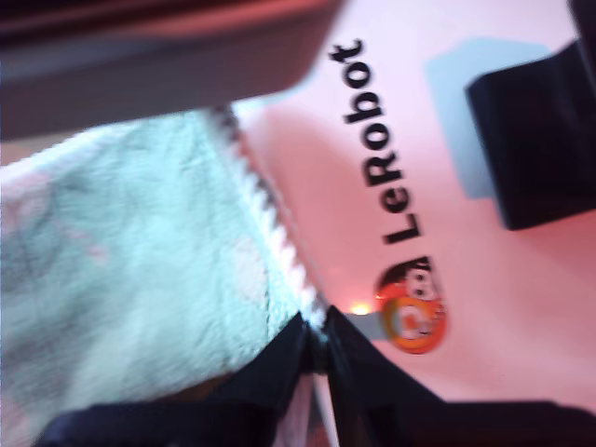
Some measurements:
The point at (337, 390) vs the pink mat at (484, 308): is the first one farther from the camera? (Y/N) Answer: N
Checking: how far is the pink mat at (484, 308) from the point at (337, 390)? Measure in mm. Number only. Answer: 143
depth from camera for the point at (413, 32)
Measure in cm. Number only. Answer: 22.6
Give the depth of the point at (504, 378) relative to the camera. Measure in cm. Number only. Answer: 22.0
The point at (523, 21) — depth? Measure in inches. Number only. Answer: 9.0
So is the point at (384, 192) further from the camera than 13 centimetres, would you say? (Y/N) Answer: Y
